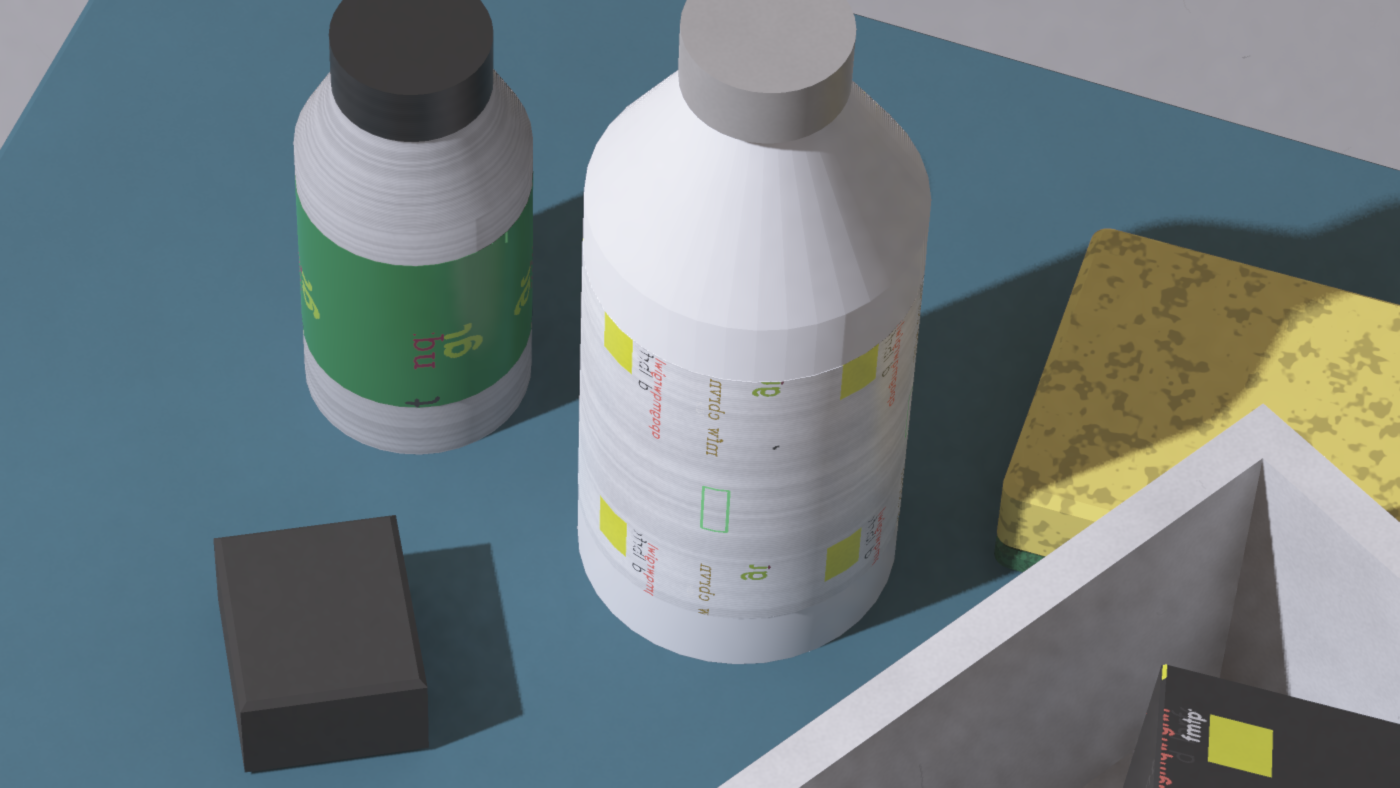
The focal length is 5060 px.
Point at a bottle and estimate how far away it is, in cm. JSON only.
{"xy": [749, 338], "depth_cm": 88.0}
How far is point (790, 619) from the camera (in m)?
0.949
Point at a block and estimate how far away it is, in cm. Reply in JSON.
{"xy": [321, 643], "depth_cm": 93.1}
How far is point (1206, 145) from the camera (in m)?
1.041
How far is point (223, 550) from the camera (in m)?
0.943
